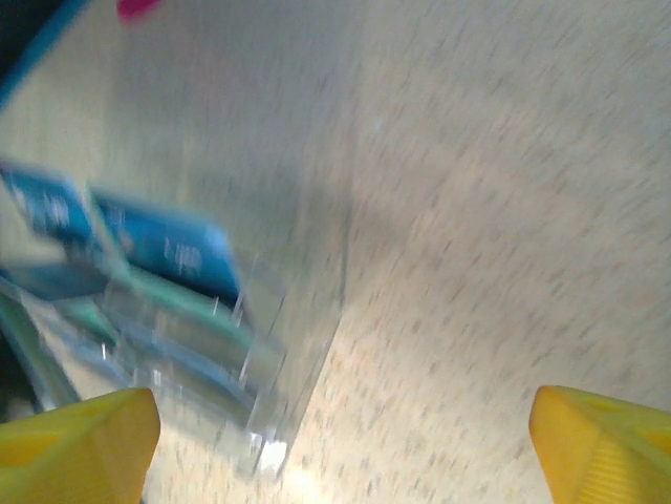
- depth reading for the spot at (x=546, y=371): 7.8 inches
- the spot at (x=605, y=173) range from camera: 8.5 inches
- deeper object, the spot at (x=212, y=288) vs the spot at (x=38, y=212): The spot at (x=38, y=212)
- depth to the spot at (x=608, y=38): 9.4 inches
- point-to-point distance the spot at (x=287, y=244)–the spot at (x=38, y=212): 5.9 inches
- camera depth of the spot at (x=409, y=246): 9.6 inches
- the spot at (x=287, y=244) camera distance: 10.8 inches
